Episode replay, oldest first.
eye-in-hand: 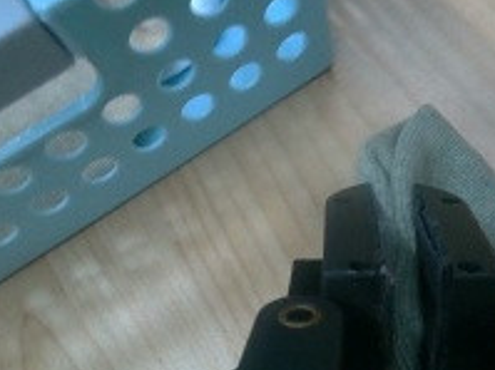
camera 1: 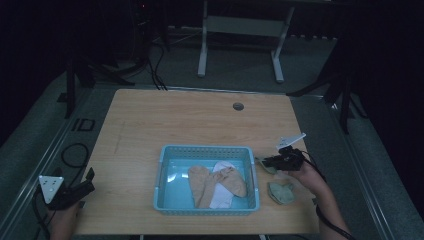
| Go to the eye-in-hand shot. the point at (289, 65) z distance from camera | 0.154 metres |
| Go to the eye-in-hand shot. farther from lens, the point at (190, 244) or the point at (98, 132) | the point at (190, 244) |
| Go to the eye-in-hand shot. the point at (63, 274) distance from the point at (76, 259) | 0.005 metres |
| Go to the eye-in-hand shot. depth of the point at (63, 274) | 0.164 metres |
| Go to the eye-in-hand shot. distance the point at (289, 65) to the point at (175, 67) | 0.034 metres |
